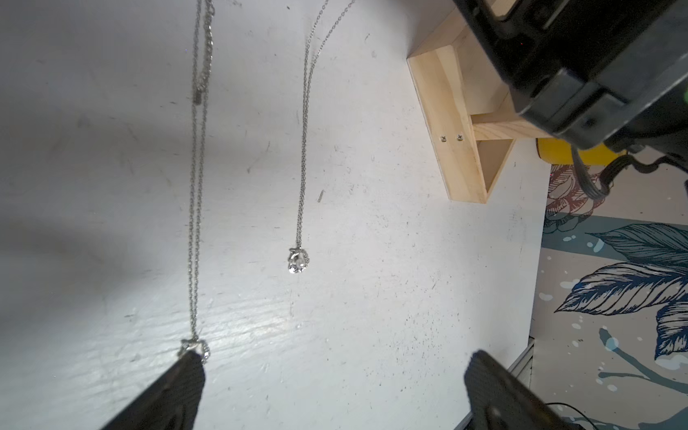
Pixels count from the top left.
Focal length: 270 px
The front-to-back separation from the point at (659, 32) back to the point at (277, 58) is 6.6 cm.
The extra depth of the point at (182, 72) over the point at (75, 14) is 2.5 cm.
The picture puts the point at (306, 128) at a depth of 16.5 cm.
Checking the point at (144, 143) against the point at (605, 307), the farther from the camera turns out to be the point at (605, 307).
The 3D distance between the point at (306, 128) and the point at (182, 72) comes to 6.9 cm.
